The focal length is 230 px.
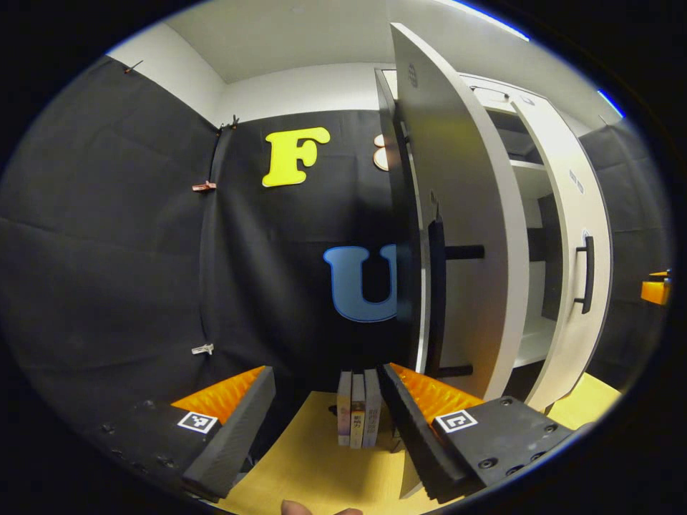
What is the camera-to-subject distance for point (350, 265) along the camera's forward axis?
2.727 feet

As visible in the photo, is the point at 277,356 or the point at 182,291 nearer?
the point at 182,291

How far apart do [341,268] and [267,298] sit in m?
0.310

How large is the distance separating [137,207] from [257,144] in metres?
0.610

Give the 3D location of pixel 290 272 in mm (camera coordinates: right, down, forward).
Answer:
(-197, 62, 828)

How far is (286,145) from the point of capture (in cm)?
85.2

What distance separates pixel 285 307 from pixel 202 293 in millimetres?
326

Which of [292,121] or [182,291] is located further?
[292,121]

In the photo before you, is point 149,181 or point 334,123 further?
point 334,123

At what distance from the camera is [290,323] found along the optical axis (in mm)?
822

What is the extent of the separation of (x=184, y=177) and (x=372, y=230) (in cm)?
74.3

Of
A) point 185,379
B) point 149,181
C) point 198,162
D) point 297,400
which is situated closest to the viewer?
point 149,181

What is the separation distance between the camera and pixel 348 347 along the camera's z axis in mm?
818

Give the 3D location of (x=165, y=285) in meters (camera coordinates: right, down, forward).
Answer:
(-0.560, 0.101, 0.561)

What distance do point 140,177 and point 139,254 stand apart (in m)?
0.267

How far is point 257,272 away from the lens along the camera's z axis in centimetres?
81.8

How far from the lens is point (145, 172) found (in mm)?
457

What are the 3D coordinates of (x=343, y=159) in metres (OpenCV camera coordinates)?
(0.007, -0.450, 0.847)

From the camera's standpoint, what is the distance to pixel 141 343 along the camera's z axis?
415 millimetres

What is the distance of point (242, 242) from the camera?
813 millimetres

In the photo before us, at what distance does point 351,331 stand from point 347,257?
315 mm

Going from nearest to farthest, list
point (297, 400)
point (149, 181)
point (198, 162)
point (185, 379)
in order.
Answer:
point (149, 181)
point (185, 379)
point (198, 162)
point (297, 400)

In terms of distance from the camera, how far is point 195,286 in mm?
699
